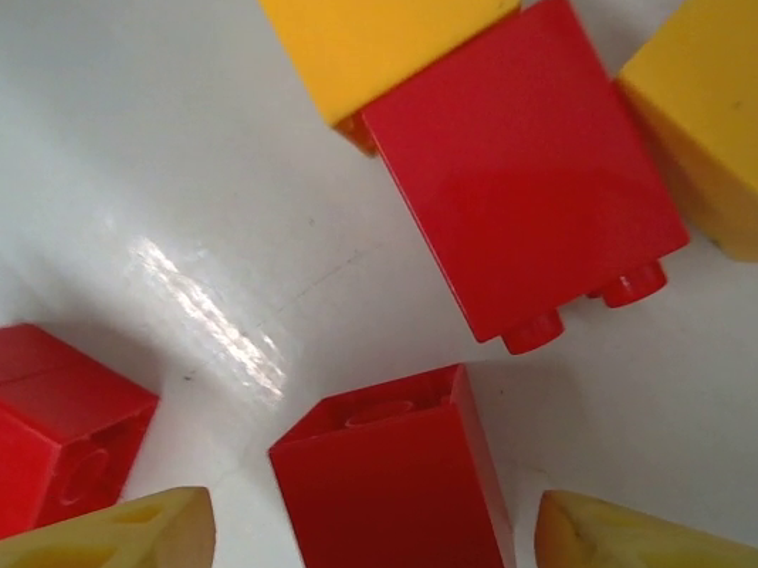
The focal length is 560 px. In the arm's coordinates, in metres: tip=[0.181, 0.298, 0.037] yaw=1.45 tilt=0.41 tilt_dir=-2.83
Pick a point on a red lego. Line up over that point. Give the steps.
Red lego: at (386, 472)
Where the gripper would land: (377, 516)
Offset right in the image ≈ 0.003 m
Offset up in the image ≈ 0.010 m
Image right, in the arm's axes = (cos(yaw), sin(yaw)) = (cos(1.45), sin(1.45)) = (0.121, 0.993)
Image up, in the arm's axes = (-sin(yaw), cos(yaw)) = (-0.993, 0.121)
Move = offset right · image right + offset up · image up = 0.003 · (0.121, 0.993) + 0.010 · (-0.993, 0.121) = (-0.010, 0.004) m
Goal = tip + move = (0.181, 0.298) + (-0.010, 0.004) = (0.171, 0.302) m
Distance to move = √((-0.010)² + 0.004²) = 0.011 m
Already lined up (within 0.02 m)? 0.011 < 0.02, so yes
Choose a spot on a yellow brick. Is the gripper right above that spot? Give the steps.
Yellow brick: at (358, 33)
Where the gripper would land: (377, 516)
Offset right in the image ≈ -0.001 m
Offset up in the image ≈ 0.075 m
Image right, in the arm's axes = (cos(yaw), sin(yaw)) = (cos(1.45), sin(1.45)) = (0.121, 0.993)
Image up, in the arm's axes = (-sin(yaw), cos(yaw)) = (-0.993, 0.121)
Move = offset right · image right + offset up · image up = -0.001 · (0.121, 0.993) + 0.075 · (-0.993, 0.121) = (-0.075, 0.008) m
Goal = tip + move = (0.181, 0.298) + (-0.075, 0.008) = (0.106, 0.306) m
Distance to move = √((-0.075)² + 0.008²) = 0.075 m
Lined up (within 0.02 m)? 0.075 ≥ 0.02, so no
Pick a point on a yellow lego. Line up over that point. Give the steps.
Yellow lego: at (727, 85)
Where the gripper would land: (377, 516)
Offset right in the image ≈ 0.046 m
Offset up in the image ≈ 0.065 m
Image right, in the arm's axes = (cos(yaw), sin(yaw)) = (cos(1.45), sin(1.45)) = (0.121, 0.993)
Image up, in the arm's axes = (-sin(yaw), cos(yaw)) = (-0.993, 0.121)
Move = offset right · image right + offset up · image up = 0.046 · (0.121, 0.993) + 0.065 · (-0.993, 0.121) = (-0.059, 0.054) m
Goal = tip + move = (0.181, 0.298) + (-0.059, 0.054) = (0.122, 0.352) m
Distance to move = √((-0.059)² + 0.054²) = 0.080 m
Already lined up (within 0.02 m)? 0.080 ≥ 0.02, so no
